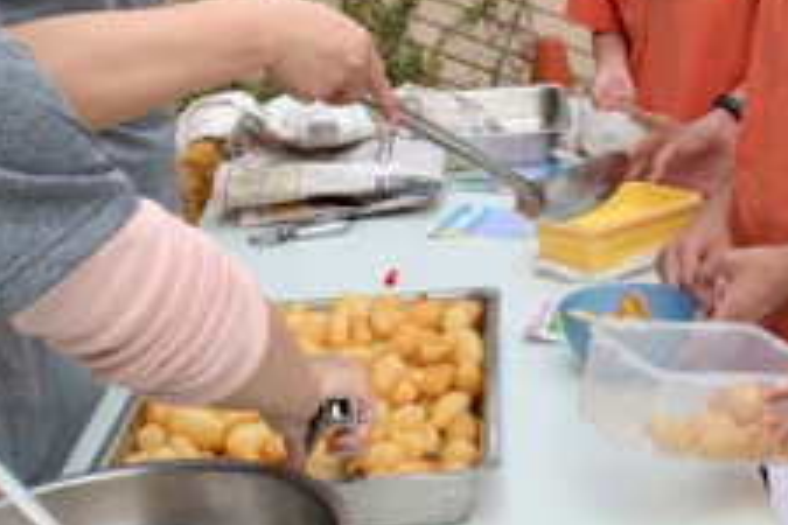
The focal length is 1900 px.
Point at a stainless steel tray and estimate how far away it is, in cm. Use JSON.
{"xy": [401, 488], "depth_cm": 149.8}
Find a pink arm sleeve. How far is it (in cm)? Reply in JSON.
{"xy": [159, 313], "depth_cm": 122.6}
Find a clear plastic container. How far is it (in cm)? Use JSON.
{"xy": [688, 390], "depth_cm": 149.2}
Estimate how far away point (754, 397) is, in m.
1.48
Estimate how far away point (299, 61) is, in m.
1.68
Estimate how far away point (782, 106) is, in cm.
192.1
